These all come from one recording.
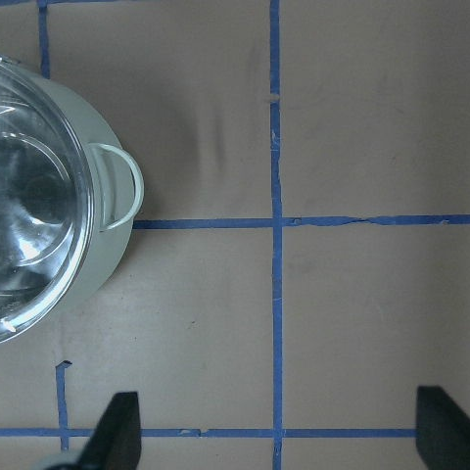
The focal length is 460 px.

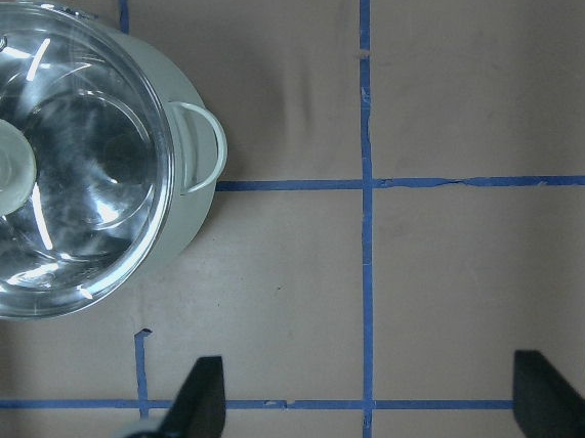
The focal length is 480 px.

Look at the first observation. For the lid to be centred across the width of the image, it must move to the right.
